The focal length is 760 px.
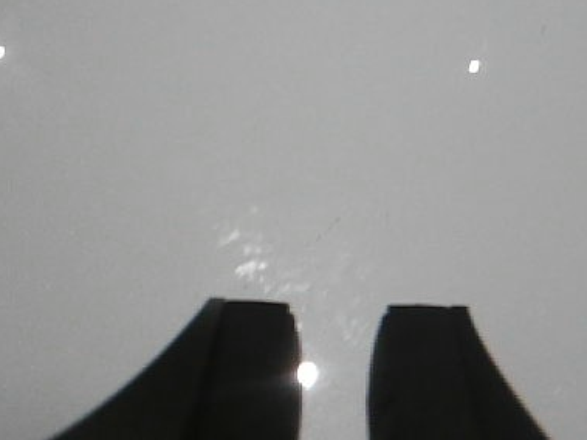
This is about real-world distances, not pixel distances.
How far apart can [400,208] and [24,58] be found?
30.8cm

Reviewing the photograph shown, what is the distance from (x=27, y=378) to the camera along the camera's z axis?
39.2cm

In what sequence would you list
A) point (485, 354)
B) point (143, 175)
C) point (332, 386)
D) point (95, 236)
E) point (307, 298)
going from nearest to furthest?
point (485, 354) < point (332, 386) < point (307, 298) < point (95, 236) < point (143, 175)

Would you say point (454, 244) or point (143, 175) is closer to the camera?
point (454, 244)

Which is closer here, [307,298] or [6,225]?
[307,298]

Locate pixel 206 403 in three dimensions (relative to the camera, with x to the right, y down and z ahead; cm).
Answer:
(-1.0, 2.2, 9.5)

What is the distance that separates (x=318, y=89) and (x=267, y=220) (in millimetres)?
131

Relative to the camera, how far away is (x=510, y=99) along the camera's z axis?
1.735 feet

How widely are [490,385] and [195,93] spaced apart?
18.40 inches

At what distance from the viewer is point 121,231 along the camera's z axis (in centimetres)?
45.6

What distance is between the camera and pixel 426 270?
0.429 meters

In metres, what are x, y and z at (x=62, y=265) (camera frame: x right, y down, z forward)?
(-0.129, 0.025, 0.439)

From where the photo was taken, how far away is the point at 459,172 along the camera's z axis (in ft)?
1.576

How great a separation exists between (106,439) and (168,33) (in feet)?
1.773

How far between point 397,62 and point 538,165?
0.455 feet

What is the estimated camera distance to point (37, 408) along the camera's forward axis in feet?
1.250

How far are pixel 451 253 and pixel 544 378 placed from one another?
0.089m

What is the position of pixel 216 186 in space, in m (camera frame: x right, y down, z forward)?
(-0.048, -0.021, 0.478)

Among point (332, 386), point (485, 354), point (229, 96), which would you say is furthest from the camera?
point (229, 96)

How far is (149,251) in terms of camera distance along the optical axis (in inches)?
17.49

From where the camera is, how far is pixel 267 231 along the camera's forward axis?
0.452m

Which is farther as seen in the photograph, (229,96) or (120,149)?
(229,96)

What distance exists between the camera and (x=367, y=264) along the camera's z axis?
17.06 inches
